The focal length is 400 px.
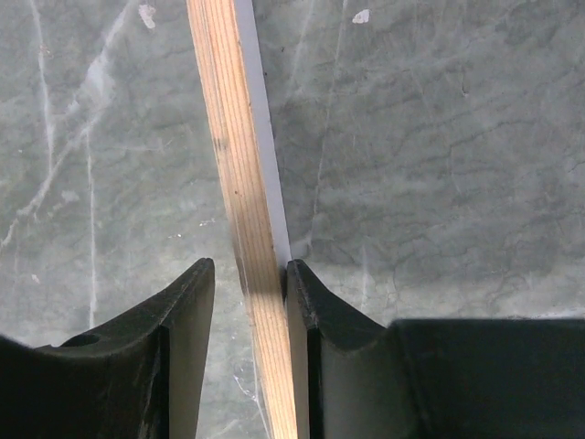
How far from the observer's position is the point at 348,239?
0.15 metres

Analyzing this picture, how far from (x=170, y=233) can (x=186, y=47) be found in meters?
0.08

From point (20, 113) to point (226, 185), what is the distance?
10.6 centimetres

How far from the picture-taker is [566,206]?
13.6 cm

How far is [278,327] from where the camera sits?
15.6 cm

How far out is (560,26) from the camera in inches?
4.75

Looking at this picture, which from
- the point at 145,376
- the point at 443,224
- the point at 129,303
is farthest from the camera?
the point at 129,303

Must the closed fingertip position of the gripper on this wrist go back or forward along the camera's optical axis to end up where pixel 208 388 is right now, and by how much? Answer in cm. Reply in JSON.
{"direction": "forward", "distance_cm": 4.5}

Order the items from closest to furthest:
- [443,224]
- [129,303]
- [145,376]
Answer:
[145,376] → [443,224] → [129,303]

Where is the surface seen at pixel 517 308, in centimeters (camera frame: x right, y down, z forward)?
(8.2, 3.3, 15.0)

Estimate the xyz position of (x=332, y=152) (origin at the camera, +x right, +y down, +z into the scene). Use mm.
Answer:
(14, -24, 145)

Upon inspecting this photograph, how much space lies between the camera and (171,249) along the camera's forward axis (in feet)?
0.56

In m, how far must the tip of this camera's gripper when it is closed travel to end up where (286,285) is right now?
0.01

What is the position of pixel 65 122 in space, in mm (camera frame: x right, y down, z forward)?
(-97, -42, 162)

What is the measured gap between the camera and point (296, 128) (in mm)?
145

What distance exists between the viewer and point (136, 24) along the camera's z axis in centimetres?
14.3

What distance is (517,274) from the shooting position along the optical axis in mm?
146

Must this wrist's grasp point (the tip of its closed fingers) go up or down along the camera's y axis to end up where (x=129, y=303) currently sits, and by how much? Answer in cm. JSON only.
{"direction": "down", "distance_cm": 2.2}

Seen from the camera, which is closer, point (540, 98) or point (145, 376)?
point (145, 376)

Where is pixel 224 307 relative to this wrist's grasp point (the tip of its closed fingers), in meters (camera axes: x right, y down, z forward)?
(-0.015, 0.021, 0.027)

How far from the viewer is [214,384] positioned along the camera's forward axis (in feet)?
0.63

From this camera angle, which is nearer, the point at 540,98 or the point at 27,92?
the point at 540,98

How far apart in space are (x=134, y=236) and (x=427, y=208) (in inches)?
4.83

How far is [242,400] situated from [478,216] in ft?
0.44

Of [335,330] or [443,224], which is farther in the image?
[443,224]

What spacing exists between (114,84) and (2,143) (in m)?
0.07

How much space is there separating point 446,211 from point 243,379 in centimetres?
11.8
